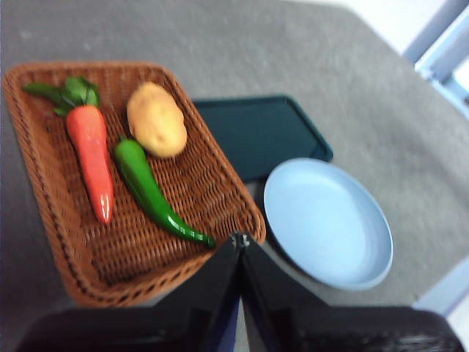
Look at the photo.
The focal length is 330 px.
[request] Give the horizontal direction the pepper has to move in to be centred in the image.
(A) left
(B) right
[reply] (B)
[request] Should the gripper move right or left so that it ends up farther from the basket at x=44, y=183?
(A) left
(B) right
[reply] (B)
